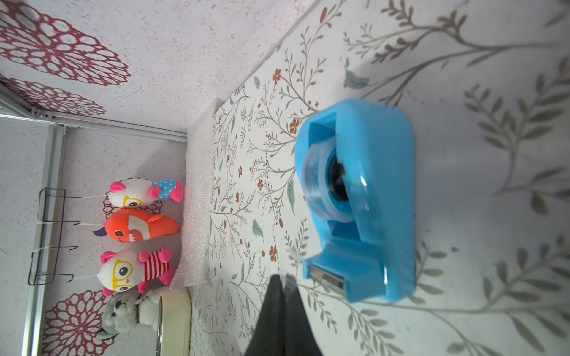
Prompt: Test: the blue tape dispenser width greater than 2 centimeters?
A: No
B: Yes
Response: B

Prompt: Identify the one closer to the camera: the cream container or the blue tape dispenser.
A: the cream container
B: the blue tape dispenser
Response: B

